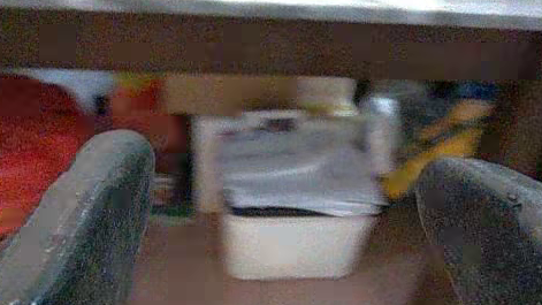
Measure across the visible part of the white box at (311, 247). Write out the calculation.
Real size ≈ 30.0 cm
Opposite edges: (223, 244), (361, 250)
Size in the image = √((361 - 223)² + (250 - 244)²) = 138 px
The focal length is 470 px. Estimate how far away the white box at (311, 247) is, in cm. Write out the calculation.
Depth = focal length × real size / size in the image = 470 × 30.0 / 138 = 102.2 cm
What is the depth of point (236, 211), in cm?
90.5
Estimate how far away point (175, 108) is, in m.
1.028
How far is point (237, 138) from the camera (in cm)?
103.0
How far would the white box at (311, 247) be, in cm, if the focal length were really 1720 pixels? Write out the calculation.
Depth = focal length × real size / size in the image = 1720 × 30.0 / 138 = 373.9 cm
